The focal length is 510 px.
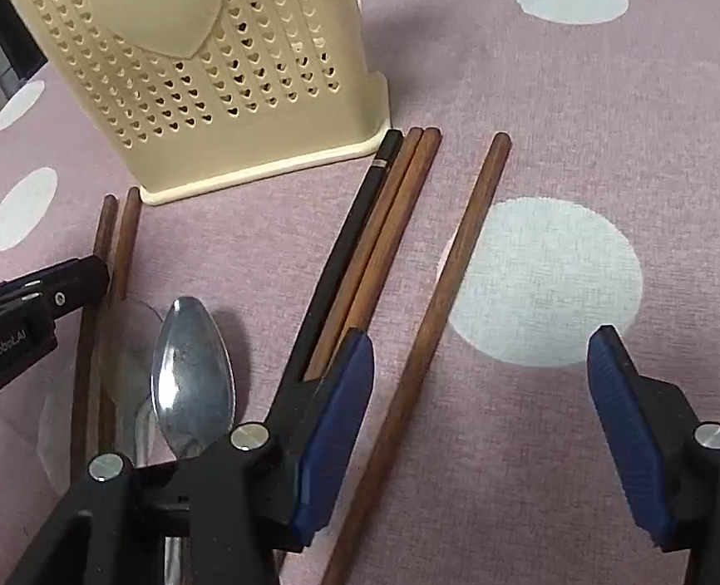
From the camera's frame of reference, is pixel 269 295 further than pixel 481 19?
No

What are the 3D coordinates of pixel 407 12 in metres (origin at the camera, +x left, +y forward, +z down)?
(-0.024, 0.282, -0.172)

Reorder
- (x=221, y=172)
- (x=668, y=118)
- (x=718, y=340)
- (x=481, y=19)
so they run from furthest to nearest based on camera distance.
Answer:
(x=481, y=19) > (x=221, y=172) > (x=668, y=118) > (x=718, y=340)

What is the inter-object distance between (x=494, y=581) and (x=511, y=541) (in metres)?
0.013

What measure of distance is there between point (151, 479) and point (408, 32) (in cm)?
26.7

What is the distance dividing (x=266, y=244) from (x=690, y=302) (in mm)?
161

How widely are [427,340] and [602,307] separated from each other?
0.058 metres

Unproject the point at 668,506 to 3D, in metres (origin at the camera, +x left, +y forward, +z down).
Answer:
(-0.044, 0.063, 0.035)

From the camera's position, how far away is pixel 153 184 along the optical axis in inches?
9.26

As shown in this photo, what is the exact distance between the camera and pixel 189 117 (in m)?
0.201

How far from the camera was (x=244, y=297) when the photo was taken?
19.6 cm

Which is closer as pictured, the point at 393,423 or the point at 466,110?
the point at 393,423

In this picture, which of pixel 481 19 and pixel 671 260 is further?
pixel 481 19

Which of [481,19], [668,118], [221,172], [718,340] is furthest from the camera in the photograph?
[481,19]

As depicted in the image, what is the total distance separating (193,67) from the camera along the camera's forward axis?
179 millimetres

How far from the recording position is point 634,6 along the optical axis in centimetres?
23.4

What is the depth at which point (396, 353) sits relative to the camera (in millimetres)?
166

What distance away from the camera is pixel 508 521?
0.129 meters

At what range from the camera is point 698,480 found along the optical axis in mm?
65

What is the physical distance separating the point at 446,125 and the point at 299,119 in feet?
0.215

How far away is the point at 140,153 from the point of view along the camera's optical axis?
0.716 feet

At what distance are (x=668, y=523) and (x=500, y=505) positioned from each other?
75 mm

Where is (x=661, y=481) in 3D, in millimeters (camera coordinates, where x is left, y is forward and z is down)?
(-45, 67, 32)
